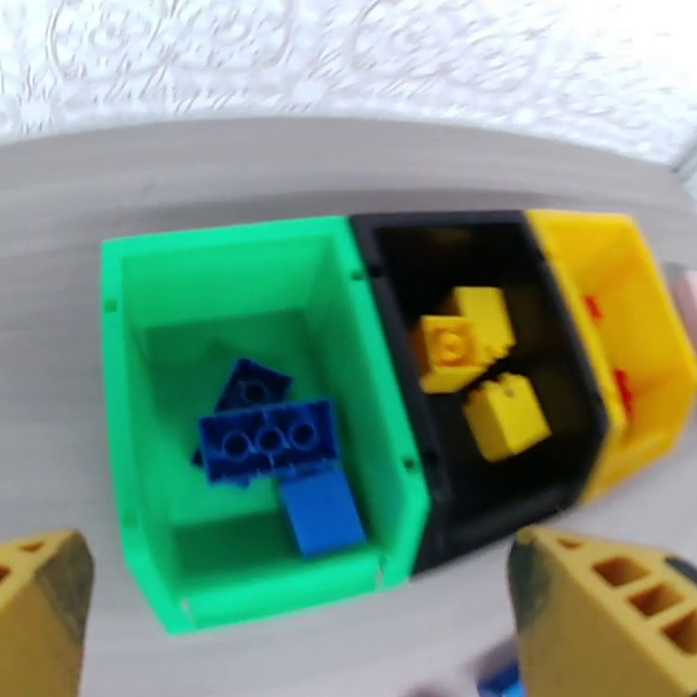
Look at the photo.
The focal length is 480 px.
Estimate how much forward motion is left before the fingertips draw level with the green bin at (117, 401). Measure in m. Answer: 0.090
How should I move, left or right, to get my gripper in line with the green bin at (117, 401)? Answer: left
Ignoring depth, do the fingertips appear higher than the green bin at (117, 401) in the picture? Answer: no
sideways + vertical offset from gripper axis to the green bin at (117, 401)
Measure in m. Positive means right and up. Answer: (-0.071, -0.022)
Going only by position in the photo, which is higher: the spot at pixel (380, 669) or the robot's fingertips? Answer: the robot's fingertips
